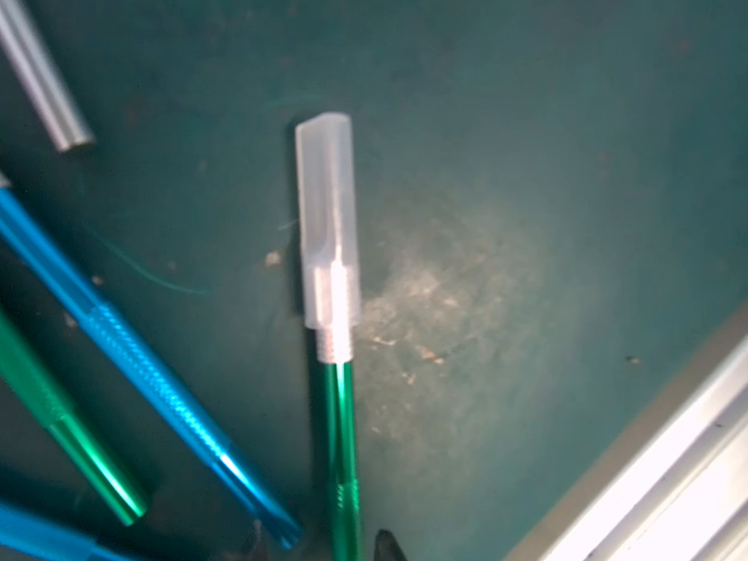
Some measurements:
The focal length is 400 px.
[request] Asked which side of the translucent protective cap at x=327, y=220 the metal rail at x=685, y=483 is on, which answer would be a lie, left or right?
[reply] left
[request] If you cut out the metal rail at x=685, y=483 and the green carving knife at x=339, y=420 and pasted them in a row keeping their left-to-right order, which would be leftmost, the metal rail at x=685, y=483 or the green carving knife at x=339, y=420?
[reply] the green carving knife
